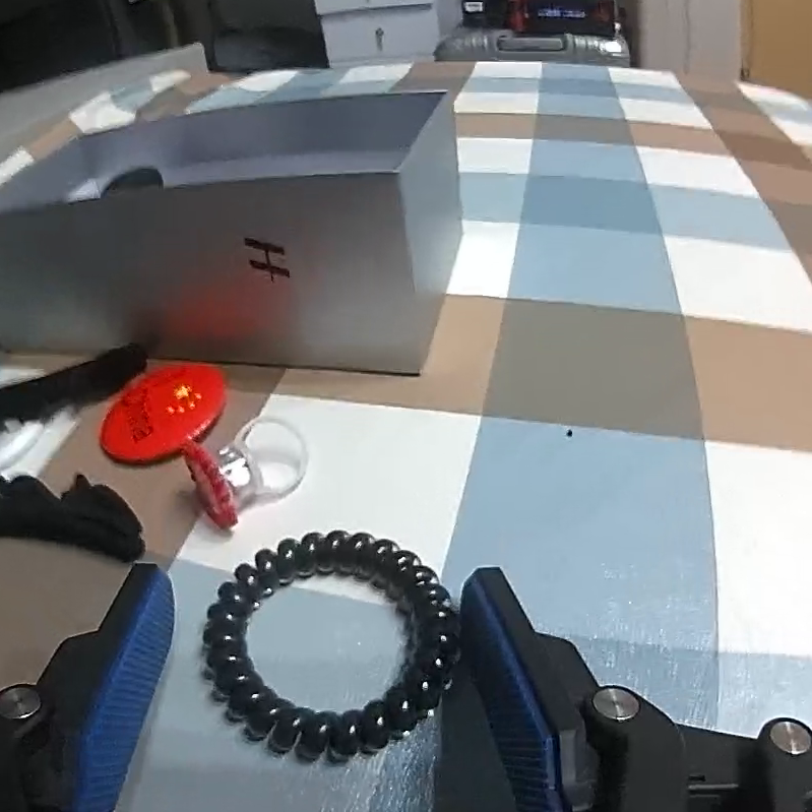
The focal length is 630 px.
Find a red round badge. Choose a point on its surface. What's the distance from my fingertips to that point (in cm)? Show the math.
Where the fingertips would meet: pixel (325, 589), depth ≈ 12.9 cm
Red round badge: pixel (165, 410), depth ≈ 18.6 cm
Forward = object depth − fingertip depth = 18.6 − 12.9 = 5.7 cm
Right of the fingertips ≈ -4.8 cm
Down from the fingertips ≈ -3.9 cm
Distance = √(forward² + right² + down²) = √(5.7² + (-4.8)² + (-3.9)²) = 8.4 cm
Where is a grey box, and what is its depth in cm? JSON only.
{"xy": [301, 235], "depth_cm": 16.8}
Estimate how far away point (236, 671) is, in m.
0.120
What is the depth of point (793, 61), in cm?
139.6
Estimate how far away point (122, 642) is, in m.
0.092
